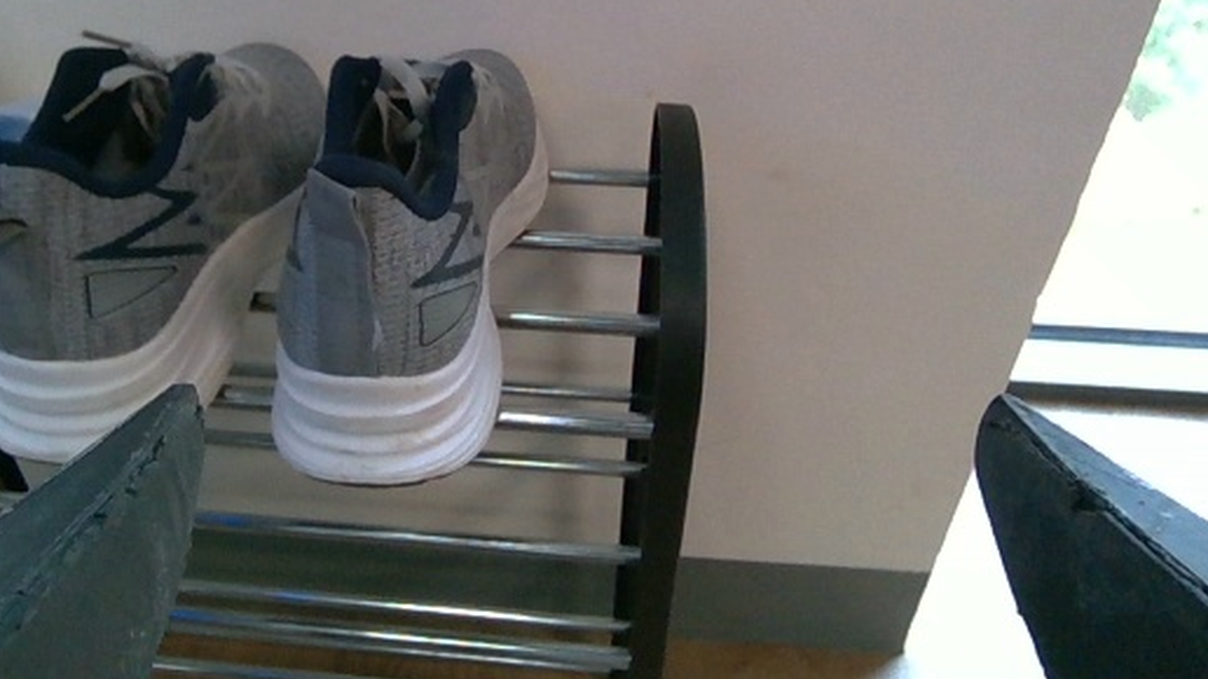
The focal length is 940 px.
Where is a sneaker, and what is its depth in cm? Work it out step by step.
Pixel: (445, 127)
Endpoints: (294, 240), (488, 283)
Size in pixels = √((488 − 294)² + (283 − 240)²) = 199 px
Real size ≈ 7.1 cm
Depth = focal length × real size ÷ size in pixels = 940 × 7.1 ÷ 199 = 33.5 cm
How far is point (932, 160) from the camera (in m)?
0.558
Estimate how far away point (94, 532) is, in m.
0.077
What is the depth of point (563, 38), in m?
0.537
